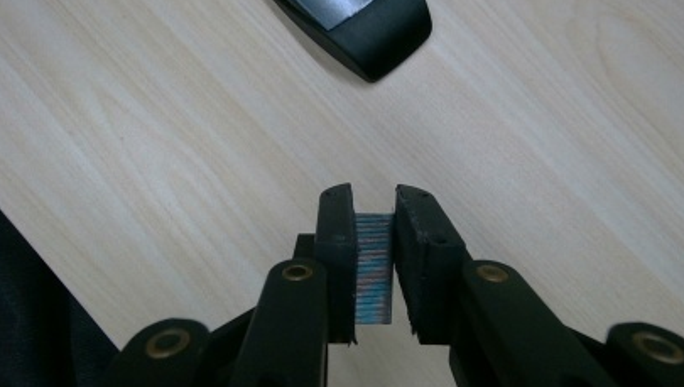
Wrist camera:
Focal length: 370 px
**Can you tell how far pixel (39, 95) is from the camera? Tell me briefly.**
Depth: 162 mm.

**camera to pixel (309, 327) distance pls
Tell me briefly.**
It's 57 mm away.

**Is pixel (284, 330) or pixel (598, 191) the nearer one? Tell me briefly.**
Looks like pixel (284, 330).

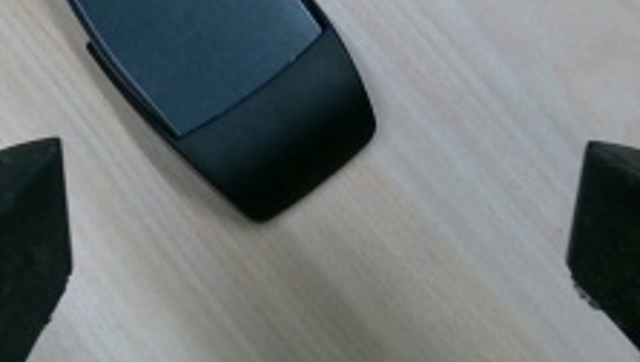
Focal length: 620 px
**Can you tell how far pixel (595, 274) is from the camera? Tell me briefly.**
Depth: 89 mm.

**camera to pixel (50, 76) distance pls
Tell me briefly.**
It's 151 mm away.

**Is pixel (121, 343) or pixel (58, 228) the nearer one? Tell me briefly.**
Looks like pixel (58, 228).

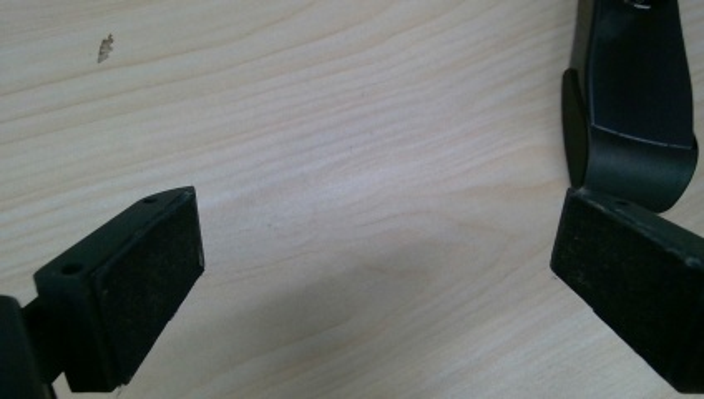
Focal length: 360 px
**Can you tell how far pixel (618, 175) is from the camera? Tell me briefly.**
Depth: 143 mm.

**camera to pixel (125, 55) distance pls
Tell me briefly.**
It's 161 mm away.

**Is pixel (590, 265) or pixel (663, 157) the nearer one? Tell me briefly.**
Looks like pixel (590, 265).

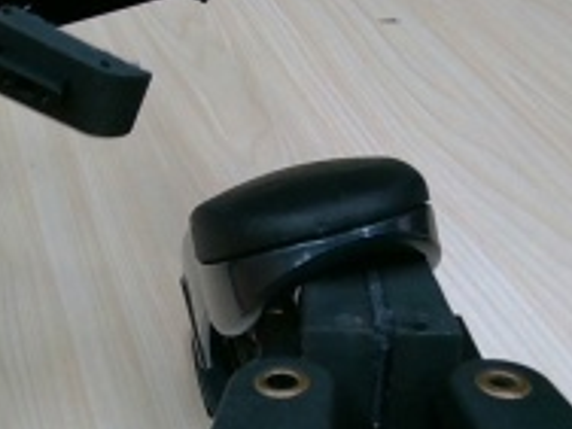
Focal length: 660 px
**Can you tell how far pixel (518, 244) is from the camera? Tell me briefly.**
Depth: 350 mm.

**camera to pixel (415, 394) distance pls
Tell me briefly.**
It's 81 mm away.

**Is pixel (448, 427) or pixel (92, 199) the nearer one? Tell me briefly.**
Looks like pixel (448, 427).

